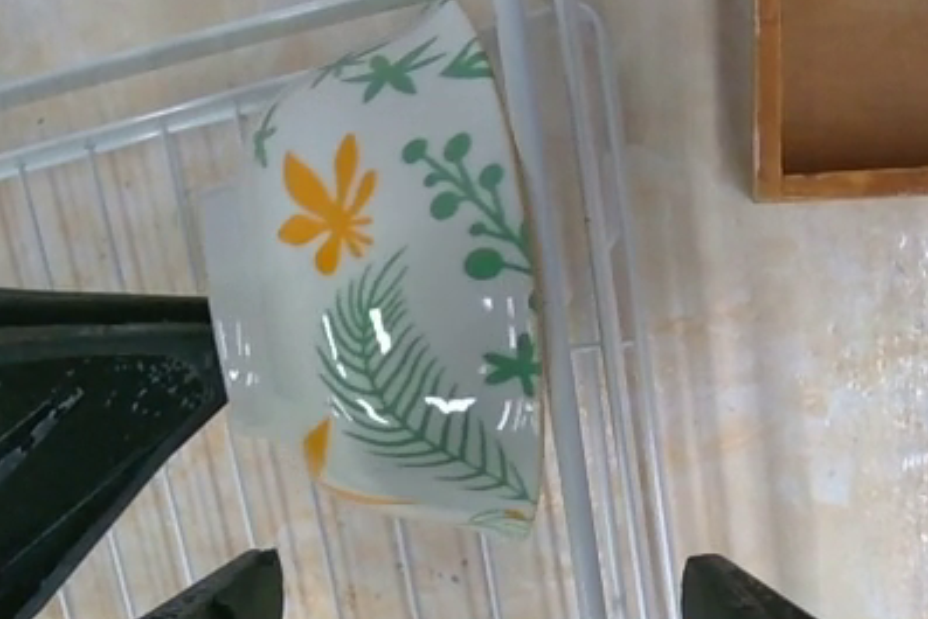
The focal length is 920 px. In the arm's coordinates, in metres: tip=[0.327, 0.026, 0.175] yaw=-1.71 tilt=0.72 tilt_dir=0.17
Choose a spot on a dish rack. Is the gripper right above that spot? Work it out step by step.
Dish rack: pixel (80, 202)
Where the gripper would land: (526, 509)
Error right in the image ≈ -0.198 m
Error up in the image ≈ 0.067 m
Image right, in the arm's axes = (cos(yaw), sin(yaw)) = (cos(-1.71), sin(-1.71)) = (-0.139, -0.990)
Image up, in the arm's axes = (-sin(yaw), cos(yaw)) = (0.990, -0.139)
Move = error right × image right + error up × image up = -0.198 × (-0.139, -0.990) + 0.067 × (0.990, -0.139) = (0.094, 0.187) m
Goal = tip + move = (0.327, 0.026) + (0.094, 0.187) = (0.421, 0.213) m
Distance to move = √(0.094² + 0.187²) = 0.209 m
Lined up (within 0.02 m)? 0.209 ≥ 0.02, so no
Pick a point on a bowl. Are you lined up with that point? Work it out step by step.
Bowl: pixel (368, 244)
Where the gripper would land: (526, 509)
Error right in the image ≈ -0.027 m
Error up in the image ≈ 0.051 m
Image right, in the arm's axes = (cos(yaw), sin(yaw)) = (cos(-1.71), sin(-1.71)) = (-0.139, -0.990)
Image up, in the arm's axes = (-sin(yaw), cos(yaw)) = (0.990, -0.139)
Move = error right × image right + error up × image up = -0.027 × (-0.139, -0.990) + 0.051 × (0.990, -0.139) = (0.054, 0.020) m
Goal = tip + move = (0.327, 0.026) + (0.054, 0.020) = (0.381, 0.046) m
Distance to move = √(0.054² + 0.020²) = 0.058 m
Lined up (within 0.02 m)? 0.058 ≥ 0.02, so no
